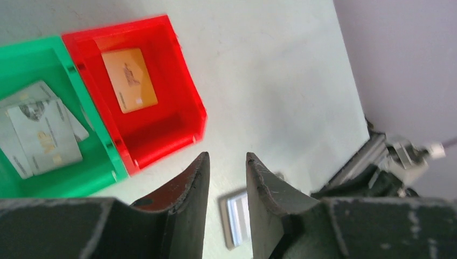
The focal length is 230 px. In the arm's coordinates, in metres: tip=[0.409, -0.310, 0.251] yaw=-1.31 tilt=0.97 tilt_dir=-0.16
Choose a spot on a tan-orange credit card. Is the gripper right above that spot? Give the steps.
Tan-orange credit card: at (124, 61)
Spot straight below the gripper: (151, 139)
Offset right in the image ≈ -0.033 m
Offset up in the image ≈ 0.112 m
Image right, in the arm's axes = (cos(yaw), sin(yaw)) = (cos(-1.31), sin(-1.31)) = (0.258, -0.966)
Image up, in the arm's axes = (-sin(yaw), cos(yaw)) = (0.966, 0.258)
Move = offset right · image right + offset up · image up = -0.033 · (0.258, -0.966) + 0.112 · (0.966, 0.258) = (0.100, 0.061) m
Target = tip + move = (0.409, -0.310) + (0.100, 0.061) = (0.509, -0.249) m
Length of the move = √(0.100² + 0.061²) = 0.117 m
Lined up (within 0.02 m)? 0.117 ≥ 0.02, so no
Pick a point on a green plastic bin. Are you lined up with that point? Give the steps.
Green plastic bin: at (35, 60)
Spot straight below the gripper: (151, 139)
Offset right in the image ≈ -0.127 m
Offset up in the image ≈ 0.092 m
Image right, in the arm's axes = (cos(yaw), sin(yaw)) = (cos(-1.31), sin(-1.31)) = (0.258, -0.966)
Image up, in the arm's axes = (-sin(yaw), cos(yaw)) = (0.966, 0.258)
Move = offset right · image right + offset up · image up = -0.127 · (0.258, -0.966) + 0.092 · (0.966, 0.258) = (0.056, 0.146) m
Target = tip + move = (0.409, -0.310) + (0.056, 0.146) = (0.465, -0.164) m
Length of the move = √(0.056² + 0.146²) = 0.156 m
Lined up (within 0.02 m)? 0.156 ≥ 0.02, so no
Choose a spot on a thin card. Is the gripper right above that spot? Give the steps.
Thin card: at (40, 121)
Spot straight below the gripper: (151, 139)
Offset right in the image ≈ -0.130 m
Offset up in the image ≈ 0.028 m
Image right, in the arm's axes = (cos(yaw), sin(yaw)) = (cos(-1.31), sin(-1.31)) = (0.258, -0.966)
Image up, in the arm's axes = (-sin(yaw), cos(yaw)) = (0.966, 0.258)
Move = offset right · image right + offset up · image up = -0.130 · (0.258, -0.966) + 0.028 · (0.966, 0.258) = (-0.006, 0.133) m
Target = tip + move = (0.409, -0.310) + (-0.006, 0.133) = (0.403, -0.177) m
Length of the move = √((-0.006)² + 0.133²) = 0.133 m
Lined up (within 0.02 m)? 0.133 ≥ 0.02, so no
